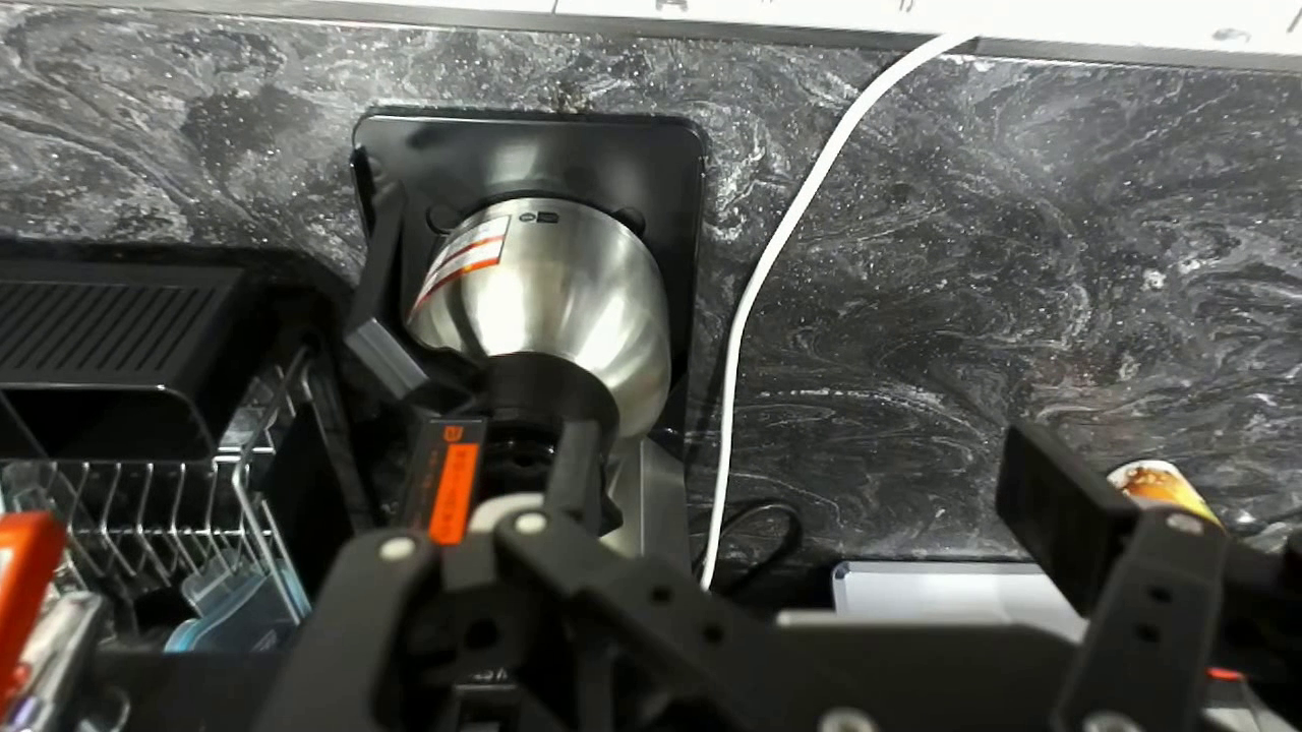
Can I get the width of the carafe located at [554, 295]? A rough figure will do. 16 cm.
How far is the carafe located at [554, 295] from me, looking through this camera? A rough figure will do. 43 cm.
What's the distance between the counter located at [965, 305] and the carafe located at [554, 295]? A rough figure will do. 34 cm.
